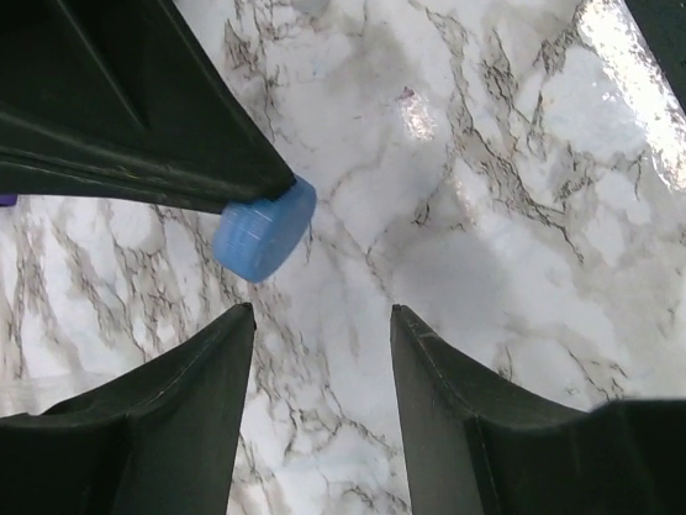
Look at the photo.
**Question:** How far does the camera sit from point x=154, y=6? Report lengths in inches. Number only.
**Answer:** 4.9

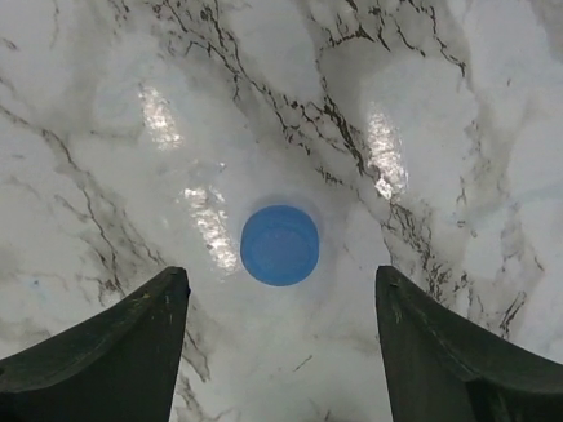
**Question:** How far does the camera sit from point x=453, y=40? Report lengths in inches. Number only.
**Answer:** 7.1

